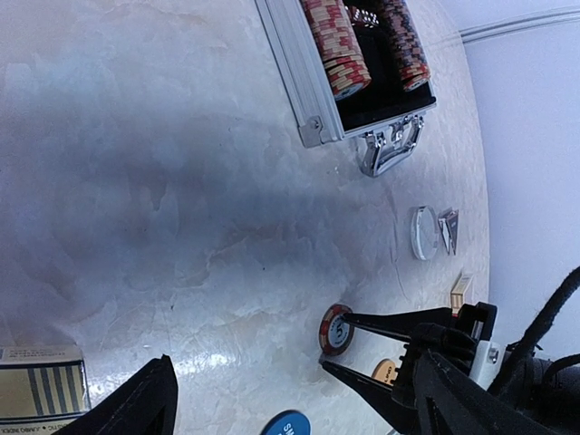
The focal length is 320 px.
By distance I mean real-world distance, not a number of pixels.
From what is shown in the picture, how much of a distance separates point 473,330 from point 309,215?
12.9 centimetres

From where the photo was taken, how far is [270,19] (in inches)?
7.21

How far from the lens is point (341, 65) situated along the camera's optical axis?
0.183 metres

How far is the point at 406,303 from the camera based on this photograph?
12.26 inches

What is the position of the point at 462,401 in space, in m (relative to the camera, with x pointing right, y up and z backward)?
(0.042, -0.045, -0.062)

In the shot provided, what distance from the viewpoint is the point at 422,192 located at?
34.9 centimetres

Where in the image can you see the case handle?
[388,149]

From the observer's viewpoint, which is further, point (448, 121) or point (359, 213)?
point (448, 121)

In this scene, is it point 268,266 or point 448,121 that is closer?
point 268,266

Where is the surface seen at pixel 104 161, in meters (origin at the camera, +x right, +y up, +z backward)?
(-0.082, 0.025, -0.123)

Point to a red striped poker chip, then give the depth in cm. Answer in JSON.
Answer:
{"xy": [333, 331], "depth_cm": 22.4}

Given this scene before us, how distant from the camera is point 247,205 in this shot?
17.8cm

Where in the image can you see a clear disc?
[422, 233]

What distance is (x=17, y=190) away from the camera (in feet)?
0.312

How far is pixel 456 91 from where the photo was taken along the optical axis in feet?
1.674

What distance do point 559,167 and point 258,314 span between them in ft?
2.509

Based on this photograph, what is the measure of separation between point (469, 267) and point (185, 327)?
50.6 centimetres

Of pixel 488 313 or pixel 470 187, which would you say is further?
pixel 470 187

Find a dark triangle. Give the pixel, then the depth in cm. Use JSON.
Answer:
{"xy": [447, 229], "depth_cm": 40.1}

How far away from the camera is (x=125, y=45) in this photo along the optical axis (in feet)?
0.415

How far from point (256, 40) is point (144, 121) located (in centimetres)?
9.7
